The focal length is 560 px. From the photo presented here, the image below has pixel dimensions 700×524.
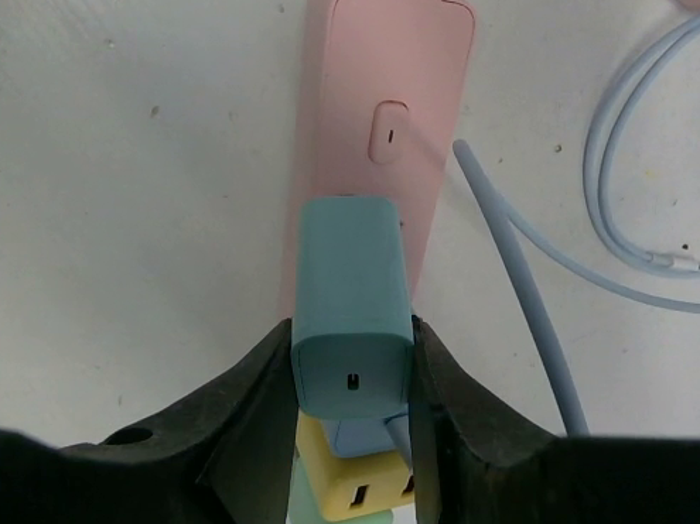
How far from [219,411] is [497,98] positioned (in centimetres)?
15.2

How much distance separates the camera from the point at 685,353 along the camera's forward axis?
279 millimetres

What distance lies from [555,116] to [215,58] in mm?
119

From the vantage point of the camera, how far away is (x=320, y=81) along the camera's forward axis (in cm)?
15.7

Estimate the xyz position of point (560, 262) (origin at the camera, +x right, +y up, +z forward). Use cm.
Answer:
(9.0, 0.0, 23.4)

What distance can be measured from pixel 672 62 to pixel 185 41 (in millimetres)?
168

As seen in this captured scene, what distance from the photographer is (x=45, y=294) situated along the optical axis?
206mm

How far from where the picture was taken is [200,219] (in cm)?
20.0

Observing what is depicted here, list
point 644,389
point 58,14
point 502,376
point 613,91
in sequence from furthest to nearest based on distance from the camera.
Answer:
point 644,389 → point 502,376 → point 613,91 → point 58,14

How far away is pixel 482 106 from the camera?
0.193 meters

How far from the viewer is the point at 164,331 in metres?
0.222

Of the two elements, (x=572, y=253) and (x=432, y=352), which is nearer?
(x=432, y=352)

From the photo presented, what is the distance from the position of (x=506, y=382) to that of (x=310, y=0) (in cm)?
19.3

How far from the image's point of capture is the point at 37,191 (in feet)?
0.608

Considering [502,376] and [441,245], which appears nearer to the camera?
[441,245]

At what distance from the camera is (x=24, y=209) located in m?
0.188

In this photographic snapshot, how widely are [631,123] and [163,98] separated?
6.59 inches

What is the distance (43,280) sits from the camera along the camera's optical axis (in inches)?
7.98

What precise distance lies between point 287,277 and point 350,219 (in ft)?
0.276

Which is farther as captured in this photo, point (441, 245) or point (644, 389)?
point (644, 389)

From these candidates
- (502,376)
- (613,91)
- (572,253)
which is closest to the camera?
(613,91)

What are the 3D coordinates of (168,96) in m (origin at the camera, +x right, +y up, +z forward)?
(-0.056, 0.052, 0.176)

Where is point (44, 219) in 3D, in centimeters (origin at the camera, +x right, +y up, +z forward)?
(-10.3, 1.4, 19.1)
